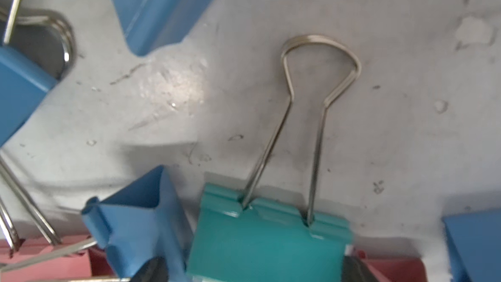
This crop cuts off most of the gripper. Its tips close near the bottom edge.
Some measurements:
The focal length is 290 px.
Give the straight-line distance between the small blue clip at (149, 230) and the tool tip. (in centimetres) Looks like 3.8 cm.
